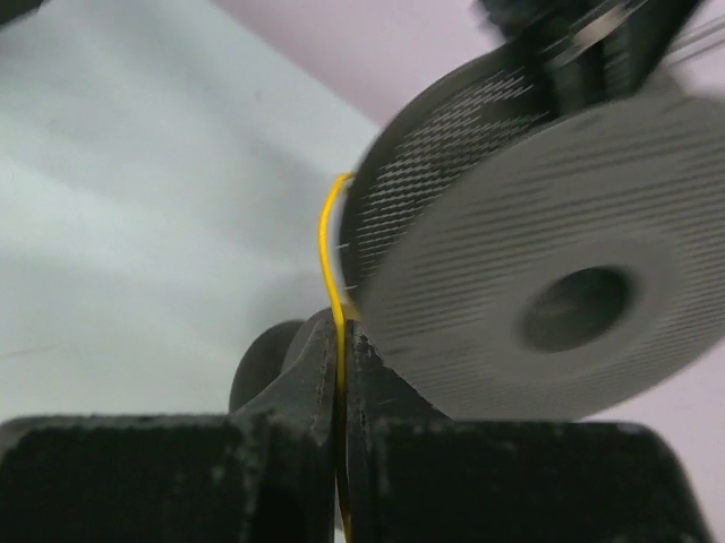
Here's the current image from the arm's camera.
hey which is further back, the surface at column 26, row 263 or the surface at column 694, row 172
The surface at column 26, row 263

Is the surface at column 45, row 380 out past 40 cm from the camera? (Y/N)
N

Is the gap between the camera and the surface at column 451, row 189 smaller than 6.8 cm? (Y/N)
N

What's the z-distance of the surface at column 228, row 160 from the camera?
48.6 cm

